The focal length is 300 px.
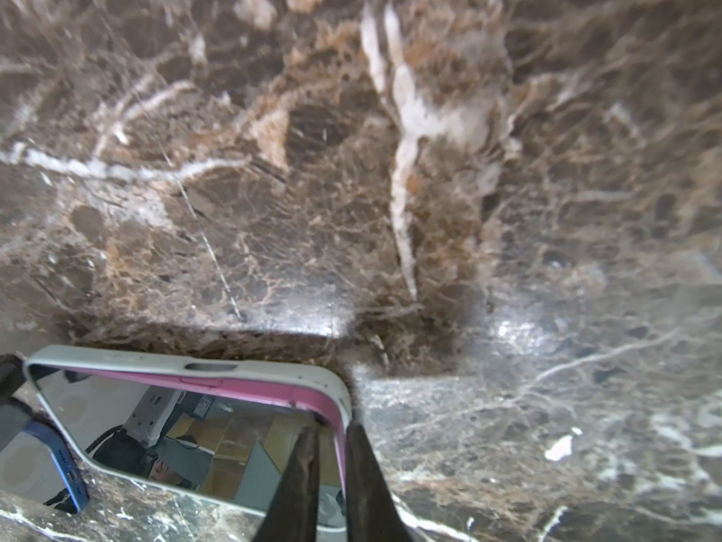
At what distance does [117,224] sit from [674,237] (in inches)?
6.60

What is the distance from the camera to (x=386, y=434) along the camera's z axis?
0.117 m

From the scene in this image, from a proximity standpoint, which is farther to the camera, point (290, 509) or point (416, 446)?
point (416, 446)

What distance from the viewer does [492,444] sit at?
4.32 inches

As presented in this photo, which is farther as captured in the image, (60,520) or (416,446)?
(60,520)

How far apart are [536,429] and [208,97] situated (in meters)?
0.140

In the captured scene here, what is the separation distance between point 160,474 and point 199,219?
119 mm

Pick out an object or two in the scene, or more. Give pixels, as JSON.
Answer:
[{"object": "white phone case", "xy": [161, 359]}]

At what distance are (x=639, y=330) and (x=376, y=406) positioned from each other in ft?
0.261

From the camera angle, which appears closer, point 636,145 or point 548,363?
point 636,145

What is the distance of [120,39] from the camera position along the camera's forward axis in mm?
82

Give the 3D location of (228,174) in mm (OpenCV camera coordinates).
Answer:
(-42, -28, 91)

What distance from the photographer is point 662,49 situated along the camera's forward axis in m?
0.067

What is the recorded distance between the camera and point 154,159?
0.307 ft

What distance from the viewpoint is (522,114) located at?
74 mm

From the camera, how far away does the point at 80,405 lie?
12.3cm

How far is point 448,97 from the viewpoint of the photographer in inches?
2.97

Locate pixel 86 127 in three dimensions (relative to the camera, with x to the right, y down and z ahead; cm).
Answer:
(-9.3, -4.6, 9.4)
